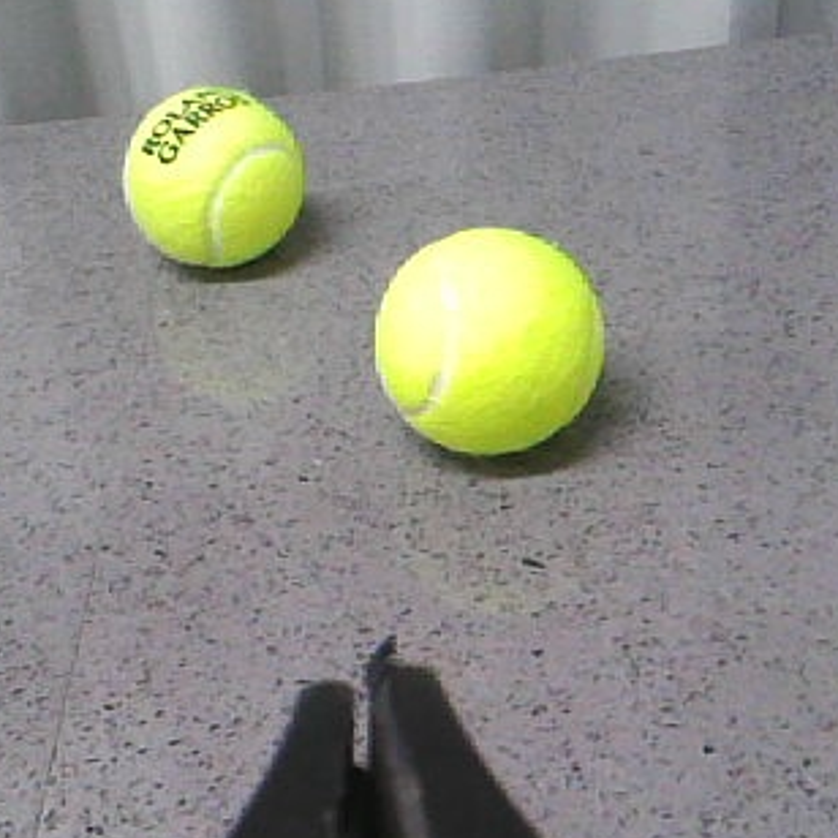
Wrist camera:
[request] Please check if the Wilson tennis ball near (210,161)'s width goes beyond 2 in.
[reply] Yep.
[request] would the plain yellow-green ball near (491,319) be more than 1 in across
[reply] Yep.
